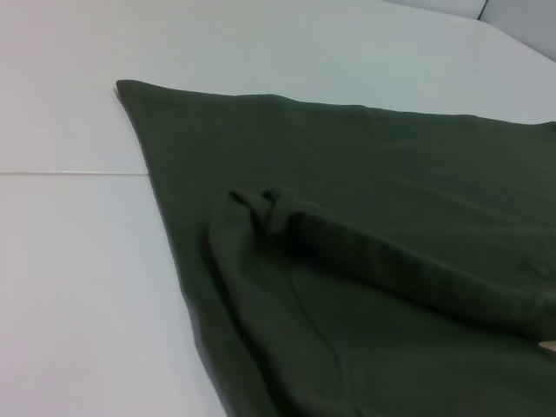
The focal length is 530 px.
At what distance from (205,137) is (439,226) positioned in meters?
0.185

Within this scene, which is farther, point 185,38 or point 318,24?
point 318,24

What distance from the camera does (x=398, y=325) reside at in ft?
0.940

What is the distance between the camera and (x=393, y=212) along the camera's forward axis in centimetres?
38.4

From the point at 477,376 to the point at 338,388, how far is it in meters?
0.084

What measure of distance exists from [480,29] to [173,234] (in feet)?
3.050

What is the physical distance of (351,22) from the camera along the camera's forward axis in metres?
0.809

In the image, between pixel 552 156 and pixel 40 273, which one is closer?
pixel 40 273

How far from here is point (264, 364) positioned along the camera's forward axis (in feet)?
0.785

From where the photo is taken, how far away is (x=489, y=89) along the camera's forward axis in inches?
27.87

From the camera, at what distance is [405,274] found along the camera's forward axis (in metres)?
0.299

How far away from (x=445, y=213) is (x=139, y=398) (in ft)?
0.899

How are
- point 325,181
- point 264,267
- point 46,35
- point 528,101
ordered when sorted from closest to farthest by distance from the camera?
1. point 264,267
2. point 325,181
3. point 46,35
4. point 528,101

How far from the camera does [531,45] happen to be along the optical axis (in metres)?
1.003

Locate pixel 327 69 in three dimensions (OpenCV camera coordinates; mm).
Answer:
(63, -164, 610)

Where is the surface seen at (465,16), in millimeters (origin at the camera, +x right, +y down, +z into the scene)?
(388, -393, 1076)

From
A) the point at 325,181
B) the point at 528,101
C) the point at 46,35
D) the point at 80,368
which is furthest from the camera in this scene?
the point at 528,101

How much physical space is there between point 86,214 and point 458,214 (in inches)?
10.61

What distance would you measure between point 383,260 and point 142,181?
6.20 inches

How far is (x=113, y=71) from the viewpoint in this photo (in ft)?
1.495

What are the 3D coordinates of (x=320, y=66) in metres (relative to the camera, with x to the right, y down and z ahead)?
(0.055, -0.168, 0.612)

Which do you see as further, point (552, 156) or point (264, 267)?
point (552, 156)

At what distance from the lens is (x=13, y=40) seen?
0.453 m
